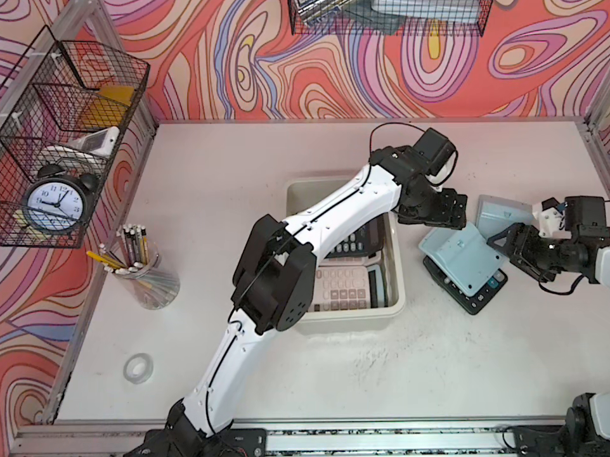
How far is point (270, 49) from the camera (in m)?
1.102
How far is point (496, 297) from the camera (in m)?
0.921
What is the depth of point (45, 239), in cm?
68.2
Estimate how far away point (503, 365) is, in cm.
84.0
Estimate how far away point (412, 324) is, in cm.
88.7
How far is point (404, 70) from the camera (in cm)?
115.3
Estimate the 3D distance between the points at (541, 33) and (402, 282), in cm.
68.1
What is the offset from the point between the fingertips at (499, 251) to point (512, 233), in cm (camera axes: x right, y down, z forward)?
-0.1, -4.7, -7.8
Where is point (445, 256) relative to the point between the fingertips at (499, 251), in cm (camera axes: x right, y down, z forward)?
-11.3, 0.5, -2.4
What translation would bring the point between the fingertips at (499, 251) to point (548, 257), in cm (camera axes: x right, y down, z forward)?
4.5, -1.2, -12.5
